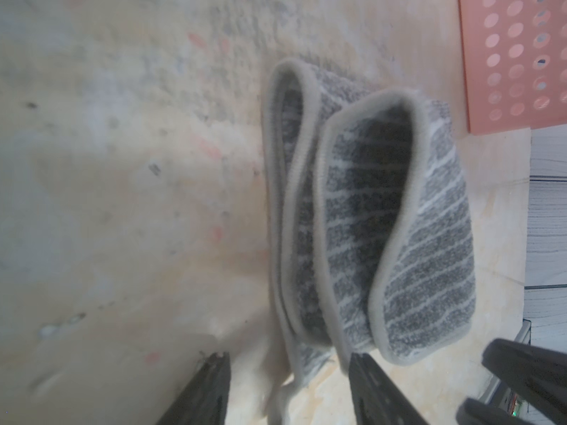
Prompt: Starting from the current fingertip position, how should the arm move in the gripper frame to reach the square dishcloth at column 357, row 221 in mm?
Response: 32 right, 43 up and 26 forward

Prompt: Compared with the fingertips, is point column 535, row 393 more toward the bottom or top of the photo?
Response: bottom

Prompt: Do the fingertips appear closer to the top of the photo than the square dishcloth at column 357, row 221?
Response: no

